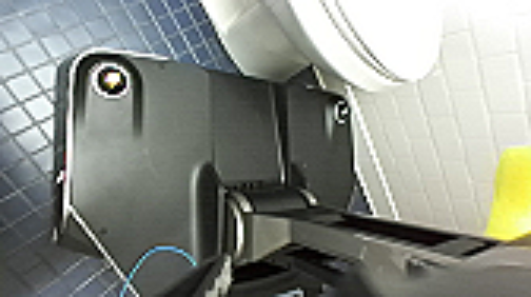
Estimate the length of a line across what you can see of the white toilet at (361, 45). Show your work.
Physical size ≈ 55.3 cm
Endpoints: (225, 45), (437, 45)
Size in the image = 437 − 225 = 212 px
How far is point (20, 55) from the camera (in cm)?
61.2
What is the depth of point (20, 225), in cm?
61.1
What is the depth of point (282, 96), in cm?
63.6
